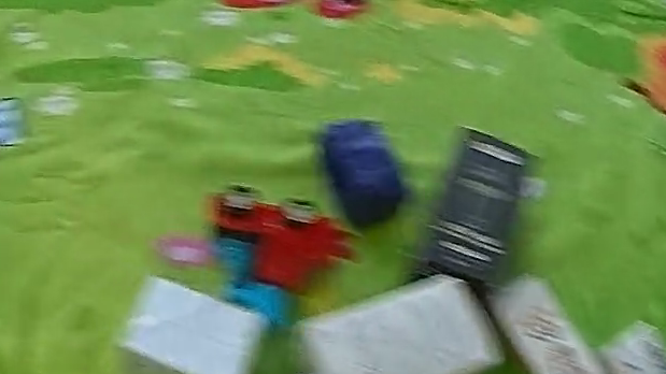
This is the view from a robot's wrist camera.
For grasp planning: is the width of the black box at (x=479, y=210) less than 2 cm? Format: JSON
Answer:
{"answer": false}
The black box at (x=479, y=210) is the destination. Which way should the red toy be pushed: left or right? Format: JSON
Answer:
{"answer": "right"}
